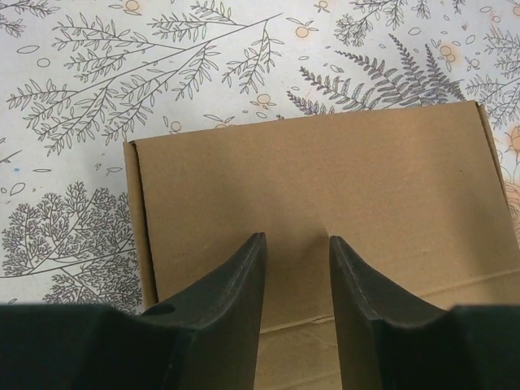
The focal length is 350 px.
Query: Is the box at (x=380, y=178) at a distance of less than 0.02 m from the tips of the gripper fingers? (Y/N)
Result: N
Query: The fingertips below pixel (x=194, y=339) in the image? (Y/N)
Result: N
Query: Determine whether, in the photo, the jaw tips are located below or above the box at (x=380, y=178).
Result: below
